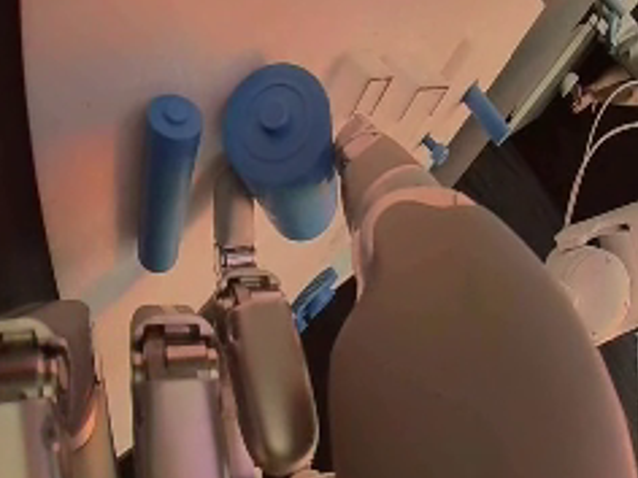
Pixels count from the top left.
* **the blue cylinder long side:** 4.7 centimeters
